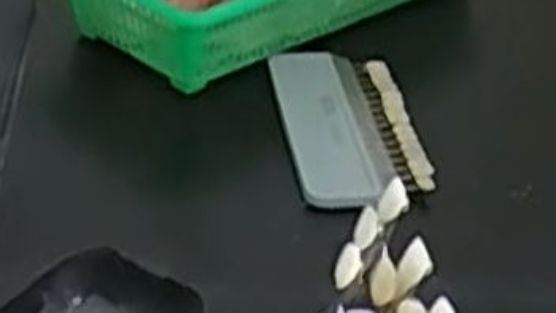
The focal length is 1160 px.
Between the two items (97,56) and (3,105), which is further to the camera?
(97,56)

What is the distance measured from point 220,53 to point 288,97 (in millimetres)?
46

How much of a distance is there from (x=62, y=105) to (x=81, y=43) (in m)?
0.05

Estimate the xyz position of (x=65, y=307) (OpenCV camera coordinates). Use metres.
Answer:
(-0.064, 0.046, 0.354)

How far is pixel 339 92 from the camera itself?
0.65 meters

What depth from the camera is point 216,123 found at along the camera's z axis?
617mm

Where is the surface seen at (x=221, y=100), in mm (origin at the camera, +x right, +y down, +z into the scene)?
(-31, -31, 641)

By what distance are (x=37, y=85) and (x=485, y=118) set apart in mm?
256

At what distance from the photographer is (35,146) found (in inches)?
23.71

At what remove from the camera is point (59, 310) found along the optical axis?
1.155 ft

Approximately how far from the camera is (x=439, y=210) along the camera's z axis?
1.874 feet

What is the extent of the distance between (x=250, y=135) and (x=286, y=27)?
0.09 metres

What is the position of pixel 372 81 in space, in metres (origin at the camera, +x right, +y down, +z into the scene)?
(0.053, -0.042, 0.648)

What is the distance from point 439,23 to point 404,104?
13.9 cm

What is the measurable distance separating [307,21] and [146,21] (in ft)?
0.31

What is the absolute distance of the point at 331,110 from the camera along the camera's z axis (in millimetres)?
627

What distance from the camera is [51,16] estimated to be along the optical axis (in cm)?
69.1

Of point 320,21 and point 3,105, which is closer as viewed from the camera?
point 3,105

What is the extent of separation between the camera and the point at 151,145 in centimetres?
60.6

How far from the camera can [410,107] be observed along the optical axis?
63.4cm

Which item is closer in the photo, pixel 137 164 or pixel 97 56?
pixel 137 164
